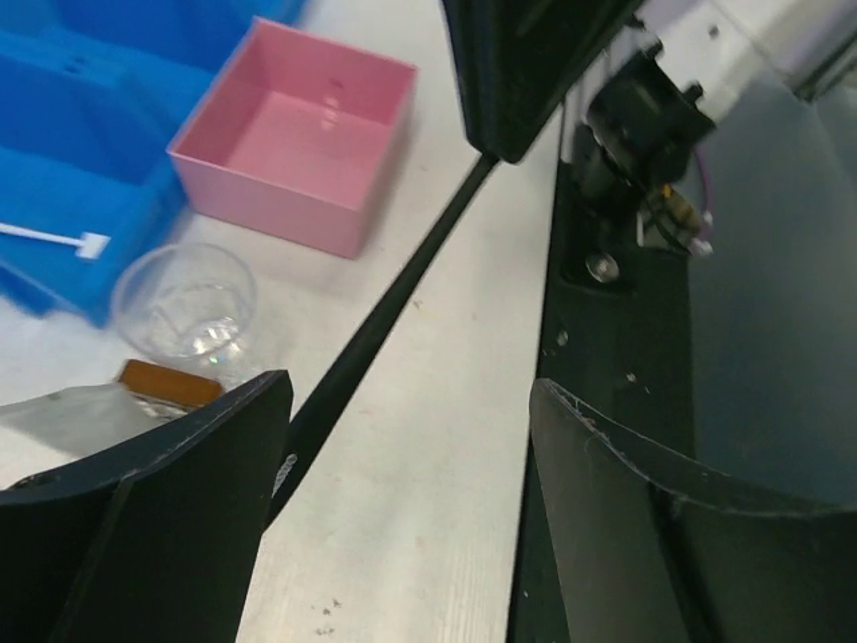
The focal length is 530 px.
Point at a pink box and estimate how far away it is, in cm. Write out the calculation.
Position in the image: (284, 153)
Edges: (258, 230), (318, 39)
Size in pixels = √((318 − 258)² + (230 − 39)²) = 200 px
Physical size ≈ 18.2 cm
Depth = focal length × physical size / size in pixels = 530 × 18.2 / 200 = 48.2 cm
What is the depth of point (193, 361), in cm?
32.4
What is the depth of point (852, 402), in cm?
46.1
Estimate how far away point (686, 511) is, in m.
0.061
